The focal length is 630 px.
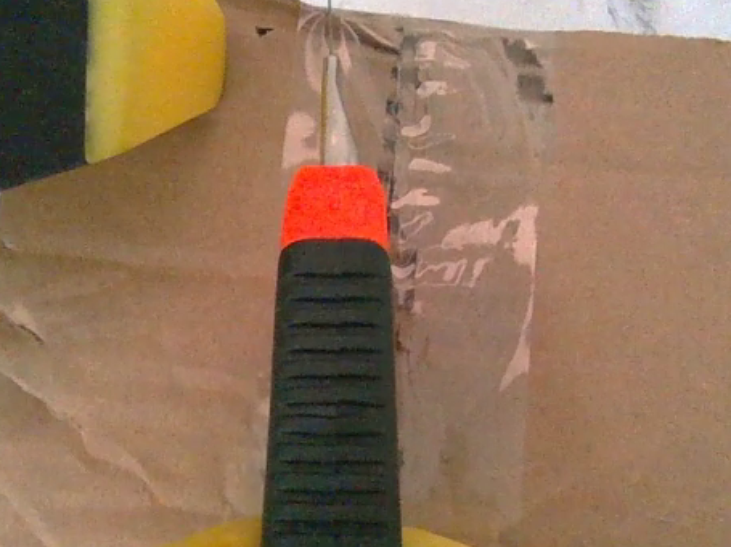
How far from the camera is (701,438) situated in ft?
0.348

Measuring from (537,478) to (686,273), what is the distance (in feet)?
0.143

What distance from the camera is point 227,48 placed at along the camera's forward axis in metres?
0.110

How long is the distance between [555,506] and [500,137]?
0.204 ft

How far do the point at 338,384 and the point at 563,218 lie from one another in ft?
0.199

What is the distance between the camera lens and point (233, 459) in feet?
0.321

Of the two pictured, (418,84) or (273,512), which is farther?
(418,84)

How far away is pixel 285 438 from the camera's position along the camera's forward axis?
64mm

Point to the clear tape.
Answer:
(455,241)

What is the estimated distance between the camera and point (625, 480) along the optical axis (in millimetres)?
102

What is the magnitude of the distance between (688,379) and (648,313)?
0.013 metres

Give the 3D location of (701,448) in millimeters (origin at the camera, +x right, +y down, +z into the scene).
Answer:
(55, 29, 106)

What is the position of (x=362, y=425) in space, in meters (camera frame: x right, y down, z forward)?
(0.000, 0.016, 0.065)

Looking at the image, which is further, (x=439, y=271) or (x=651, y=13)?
(x=651, y=13)

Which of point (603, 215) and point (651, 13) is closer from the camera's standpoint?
point (603, 215)

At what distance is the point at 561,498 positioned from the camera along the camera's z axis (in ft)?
0.326

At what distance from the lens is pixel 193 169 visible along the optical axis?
0.106m

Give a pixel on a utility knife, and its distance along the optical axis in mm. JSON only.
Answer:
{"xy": [326, 405], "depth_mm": 66}

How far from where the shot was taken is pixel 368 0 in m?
0.302
